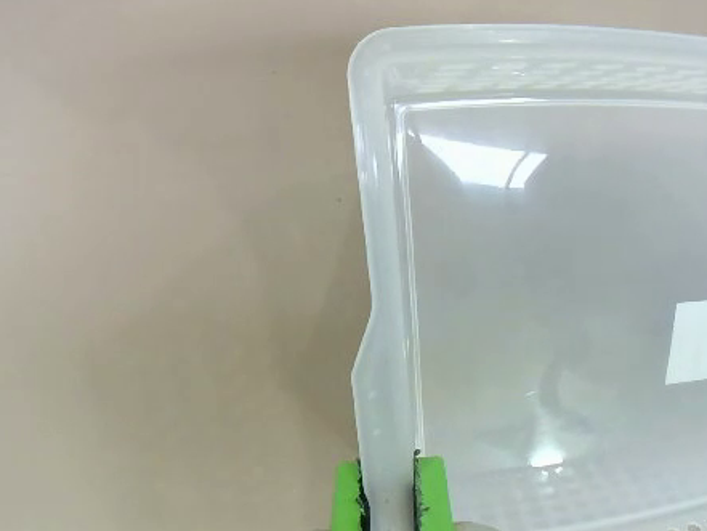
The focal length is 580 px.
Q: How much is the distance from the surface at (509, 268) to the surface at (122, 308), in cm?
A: 16.1 cm.
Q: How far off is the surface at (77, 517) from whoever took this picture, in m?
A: 0.277 m.
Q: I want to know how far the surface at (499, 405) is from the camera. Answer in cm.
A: 21.9 cm.
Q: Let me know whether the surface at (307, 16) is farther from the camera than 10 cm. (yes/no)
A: Yes.
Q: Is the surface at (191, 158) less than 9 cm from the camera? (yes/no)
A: No.
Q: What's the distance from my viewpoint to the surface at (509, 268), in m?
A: 0.203 m.
